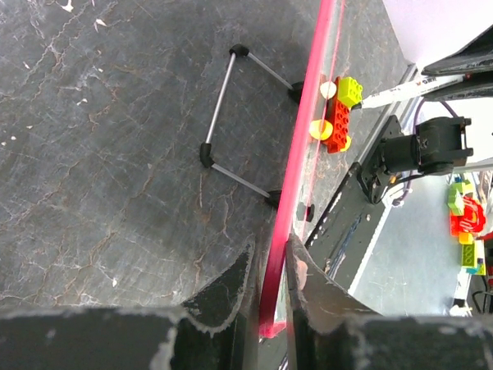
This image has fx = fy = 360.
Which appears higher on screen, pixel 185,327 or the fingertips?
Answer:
the fingertips
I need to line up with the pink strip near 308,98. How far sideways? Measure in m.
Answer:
right by 0.016 meters
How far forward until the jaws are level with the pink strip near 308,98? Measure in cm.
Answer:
4.6 centimeters
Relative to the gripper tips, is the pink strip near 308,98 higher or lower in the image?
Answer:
higher
